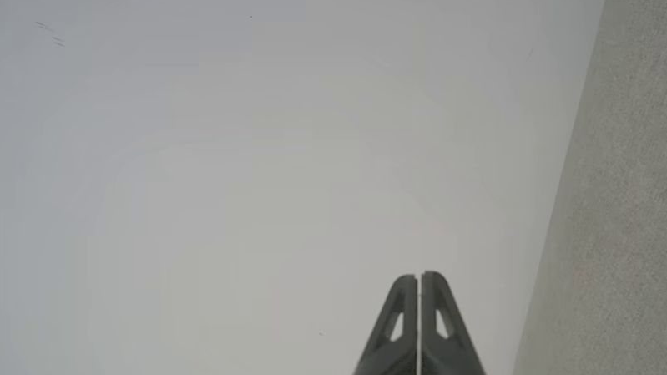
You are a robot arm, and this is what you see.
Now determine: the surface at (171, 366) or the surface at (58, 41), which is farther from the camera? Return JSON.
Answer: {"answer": "surface at (171, 366)"}
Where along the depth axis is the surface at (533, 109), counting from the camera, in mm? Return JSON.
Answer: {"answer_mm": 465}
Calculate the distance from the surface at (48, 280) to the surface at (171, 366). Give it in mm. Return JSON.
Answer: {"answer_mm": 211}
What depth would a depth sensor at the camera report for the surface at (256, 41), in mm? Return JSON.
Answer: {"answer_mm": 497}
